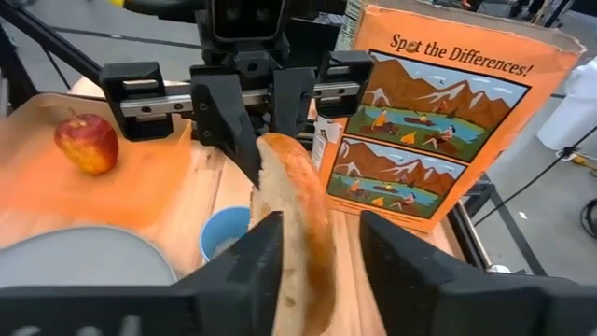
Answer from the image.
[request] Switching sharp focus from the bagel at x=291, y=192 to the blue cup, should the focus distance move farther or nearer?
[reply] farther
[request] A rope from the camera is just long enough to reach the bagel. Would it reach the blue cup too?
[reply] no
